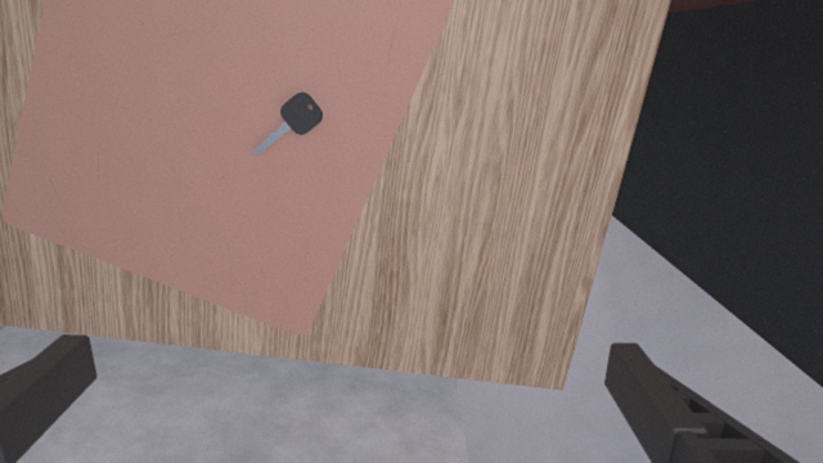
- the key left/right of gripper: Left.
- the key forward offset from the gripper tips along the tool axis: 25.3cm.
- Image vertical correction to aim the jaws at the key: Up.
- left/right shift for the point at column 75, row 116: Left 20.8cm.
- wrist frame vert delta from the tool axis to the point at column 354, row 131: Up 1.2cm.
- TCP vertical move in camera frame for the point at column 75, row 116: Up.
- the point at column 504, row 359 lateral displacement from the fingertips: Right 8.8cm.
